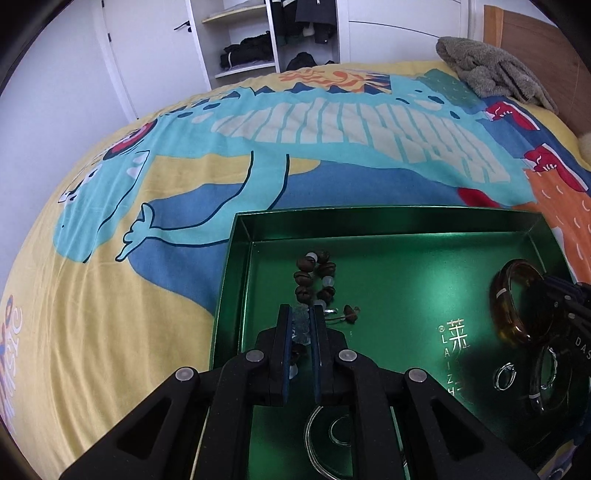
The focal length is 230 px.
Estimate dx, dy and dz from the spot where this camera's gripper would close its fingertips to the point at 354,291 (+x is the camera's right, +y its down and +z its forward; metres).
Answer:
(0.036, -0.008, 0.016)

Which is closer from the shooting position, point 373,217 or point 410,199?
point 373,217

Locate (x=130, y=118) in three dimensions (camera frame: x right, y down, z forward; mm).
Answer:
(-1620, -1268, 1422)

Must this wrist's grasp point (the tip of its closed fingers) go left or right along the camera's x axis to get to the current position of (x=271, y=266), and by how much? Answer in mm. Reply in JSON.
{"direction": "left", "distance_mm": 20}

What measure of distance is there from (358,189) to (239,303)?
0.138m

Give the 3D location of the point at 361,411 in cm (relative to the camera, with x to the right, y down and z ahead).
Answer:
(1.6, 4.1, 4.6)

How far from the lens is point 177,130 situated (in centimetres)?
35.0

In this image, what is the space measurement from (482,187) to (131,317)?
0.360 meters

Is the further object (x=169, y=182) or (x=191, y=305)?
(x=169, y=182)

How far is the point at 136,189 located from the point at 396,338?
34.7cm

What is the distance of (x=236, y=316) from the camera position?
13.3 cm

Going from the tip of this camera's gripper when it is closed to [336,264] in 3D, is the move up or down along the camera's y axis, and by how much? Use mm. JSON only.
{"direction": "up", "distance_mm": 25}

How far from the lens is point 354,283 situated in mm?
150

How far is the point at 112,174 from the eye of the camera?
1.016ft

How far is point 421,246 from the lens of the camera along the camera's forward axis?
15.9 cm

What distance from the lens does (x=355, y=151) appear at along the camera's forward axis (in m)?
0.225

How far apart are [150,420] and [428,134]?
368 millimetres

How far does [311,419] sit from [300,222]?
0.126 m

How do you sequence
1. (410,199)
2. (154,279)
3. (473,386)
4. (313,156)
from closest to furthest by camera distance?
(473,386) < (154,279) < (410,199) < (313,156)

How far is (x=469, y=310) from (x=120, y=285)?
0.294 meters

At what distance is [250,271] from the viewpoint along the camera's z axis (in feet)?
0.525

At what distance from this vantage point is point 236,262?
143mm

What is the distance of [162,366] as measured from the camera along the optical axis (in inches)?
4.81

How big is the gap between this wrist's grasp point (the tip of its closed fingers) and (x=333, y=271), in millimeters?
39

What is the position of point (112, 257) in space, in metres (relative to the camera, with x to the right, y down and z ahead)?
(-0.203, 0.007, 0.184)

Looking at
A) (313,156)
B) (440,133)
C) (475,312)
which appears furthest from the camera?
(440,133)
